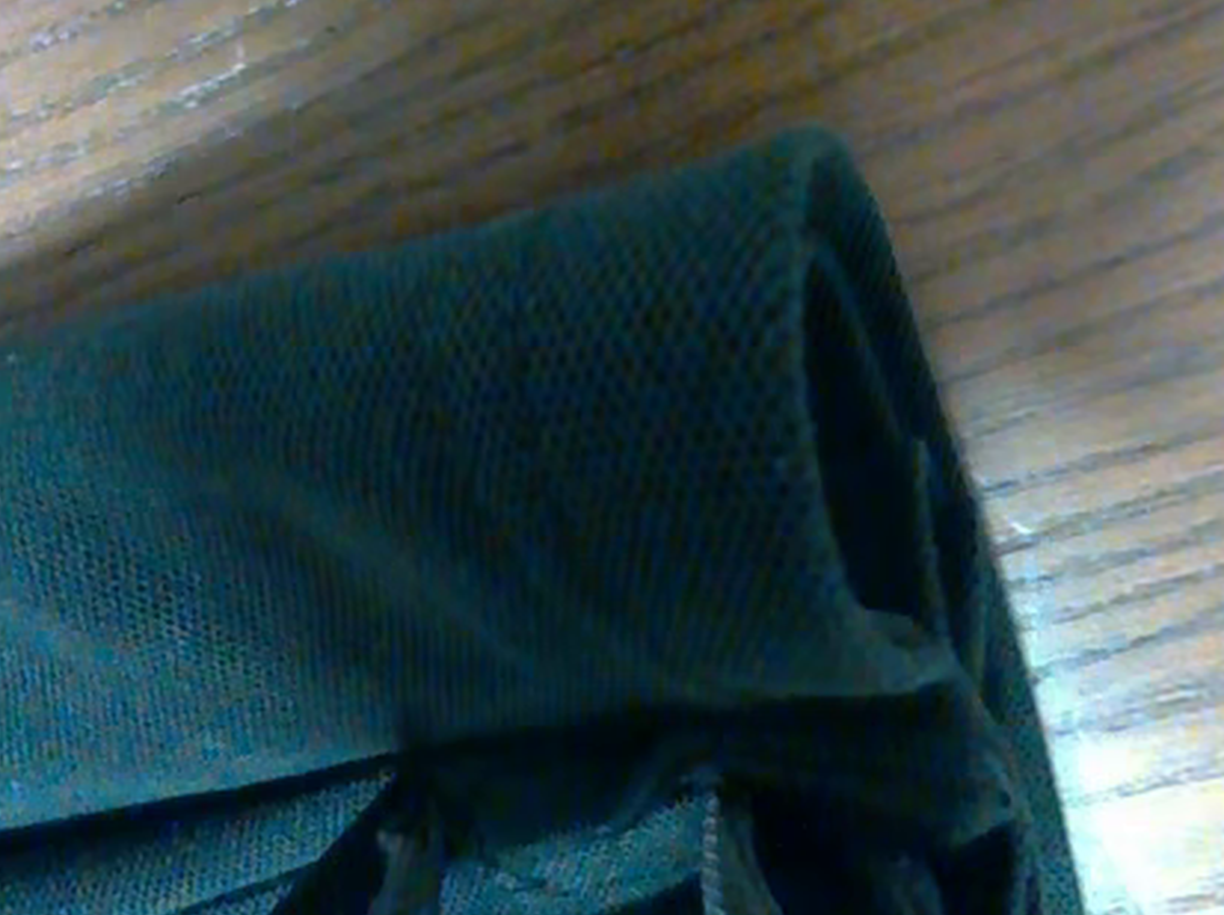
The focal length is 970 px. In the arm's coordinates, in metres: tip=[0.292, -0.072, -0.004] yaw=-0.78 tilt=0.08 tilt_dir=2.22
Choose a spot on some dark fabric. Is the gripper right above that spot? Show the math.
Dark fabric: pixel (484, 501)
Going straight down, the gripper lands at: (570, 844)
Error right in the picture ≈ -0.006 m
Error up in the picture ≈ 0.039 m
Picture right, in the arm's axes = (cos(yaw), sin(yaw)) = (cos(-0.78), sin(-0.78)) = (0.711, -0.703)
Picture up, in the arm's axes = (-sin(yaw), cos(yaw)) = (0.703, 0.711)
Move = error right × picture right + error up × picture up = -0.006 × (0.711, -0.703) + 0.039 × (0.703, 0.711) = (0.023, 0.032) m
New position = tip + move = (0.292, -0.072) + (0.023, 0.032) = (0.315, -0.040) m
Length of the move = √(0.023² + 0.032²) = 0.039 m
Lined up (within 0.02 m)? 0.039 ≥ 0.02, so no
